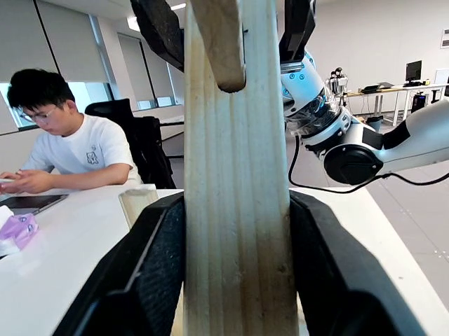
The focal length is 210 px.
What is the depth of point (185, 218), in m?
0.08
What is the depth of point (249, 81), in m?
0.09
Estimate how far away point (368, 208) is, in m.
0.53
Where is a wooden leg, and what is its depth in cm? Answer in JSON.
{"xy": [240, 293], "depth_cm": 7.5}
